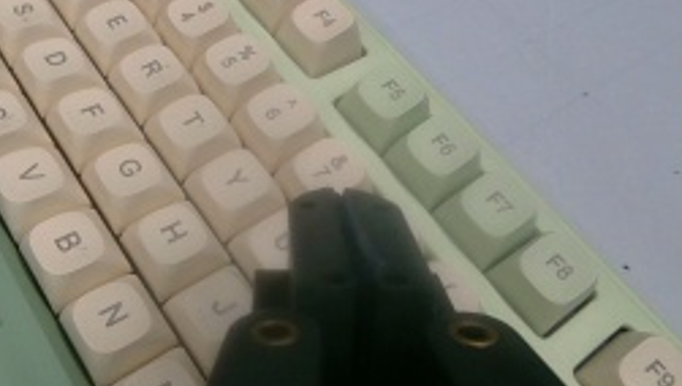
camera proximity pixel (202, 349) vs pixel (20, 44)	pixel (202, 349)
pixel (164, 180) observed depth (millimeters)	129
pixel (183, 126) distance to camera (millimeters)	137
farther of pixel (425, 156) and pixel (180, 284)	pixel (425, 156)
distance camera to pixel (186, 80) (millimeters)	144
